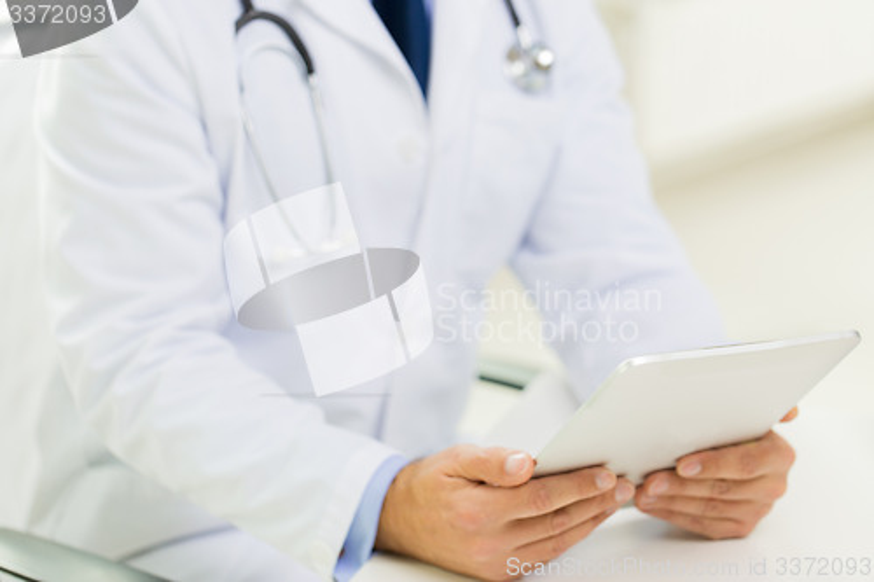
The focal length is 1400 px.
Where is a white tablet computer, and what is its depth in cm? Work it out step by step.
Location: (689, 402)
Edges: (535, 455), (857, 343)
Apparent span = √((857 − 535)² + (455 − 343)²) = 341 px
Actual span ≈ 23.4 cm
Depth = focal length × actual span ÷ apparent span = 1400 × 23.4 ÷ 341 = 96.1 cm
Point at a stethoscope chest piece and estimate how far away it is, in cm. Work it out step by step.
Location: (530, 67)
Edges: (521, 42), (539, 91)
Apparent span = √((539 − 521)² + (91 − 42)²) = 52 px
Actual span ≈ 4.6 cm
Depth = focal length × actual span ÷ apparent span = 1400 × 4.6 ÷ 52 = 123.8 cm
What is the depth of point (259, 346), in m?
1.037
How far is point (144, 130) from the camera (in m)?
0.982
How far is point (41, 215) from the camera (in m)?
0.986
